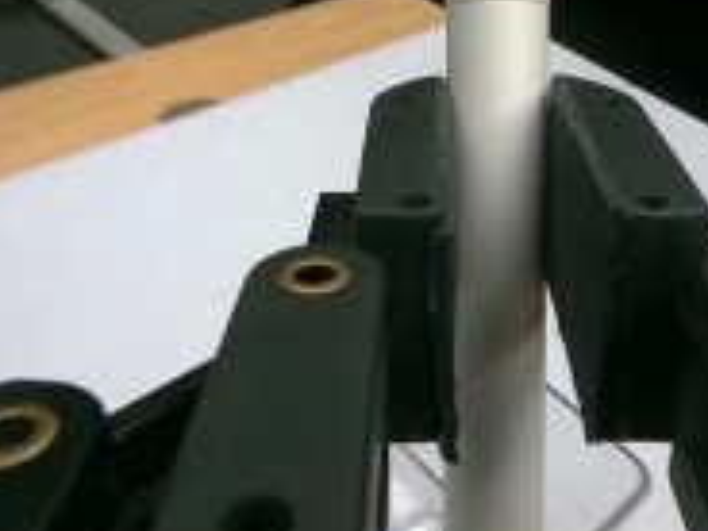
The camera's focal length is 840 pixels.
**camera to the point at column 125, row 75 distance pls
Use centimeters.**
51.8 centimetres

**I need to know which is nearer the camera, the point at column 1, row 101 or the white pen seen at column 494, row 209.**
the white pen seen at column 494, row 209

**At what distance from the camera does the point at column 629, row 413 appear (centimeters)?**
8.3 centimetres

